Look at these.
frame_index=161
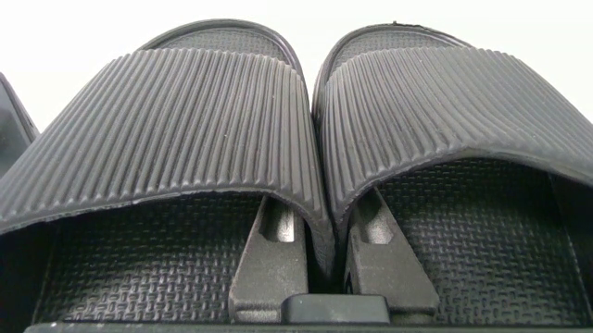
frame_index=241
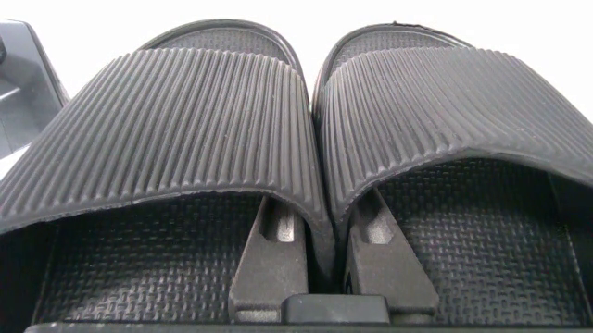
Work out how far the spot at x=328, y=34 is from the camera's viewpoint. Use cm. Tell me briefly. That's 45.5cm.
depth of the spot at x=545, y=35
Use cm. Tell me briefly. Looks like 42.7cm.
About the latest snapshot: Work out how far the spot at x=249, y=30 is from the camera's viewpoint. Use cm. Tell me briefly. I'd say 15.2cm.
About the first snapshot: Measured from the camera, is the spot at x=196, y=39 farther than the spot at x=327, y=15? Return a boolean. false
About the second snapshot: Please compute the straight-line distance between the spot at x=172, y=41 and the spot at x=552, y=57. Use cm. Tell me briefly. Just about 51.1cm.
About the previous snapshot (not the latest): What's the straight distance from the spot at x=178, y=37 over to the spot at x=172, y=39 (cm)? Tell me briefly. Looks like 0.3cm.
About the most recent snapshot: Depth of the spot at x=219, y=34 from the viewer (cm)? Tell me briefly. The camera is 14.8cm from the spot at x=219, y=34.
